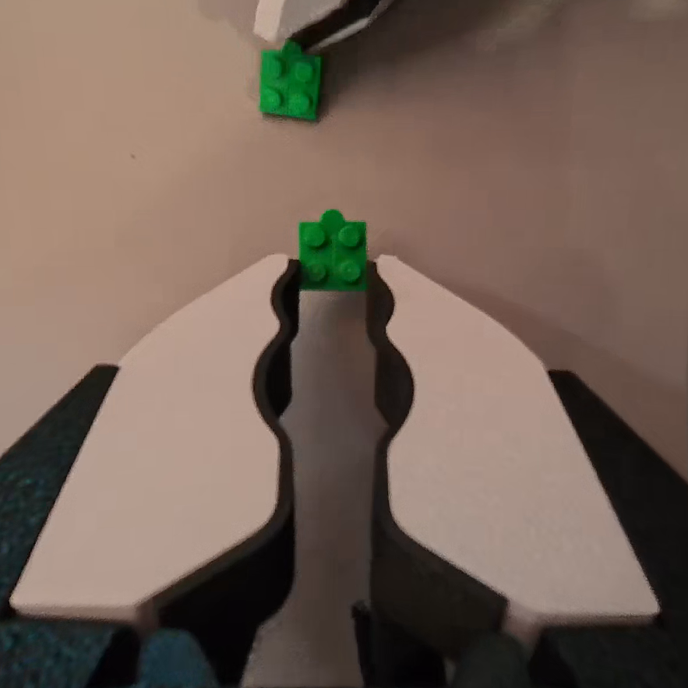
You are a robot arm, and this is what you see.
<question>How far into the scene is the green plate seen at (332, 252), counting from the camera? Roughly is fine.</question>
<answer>Approximately 14 cm</answer>
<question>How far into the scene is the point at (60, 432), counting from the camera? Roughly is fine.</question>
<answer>Approximately 8 cm</answer>
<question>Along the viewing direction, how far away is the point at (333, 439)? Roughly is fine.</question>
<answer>Approximately 16 cm</answer>
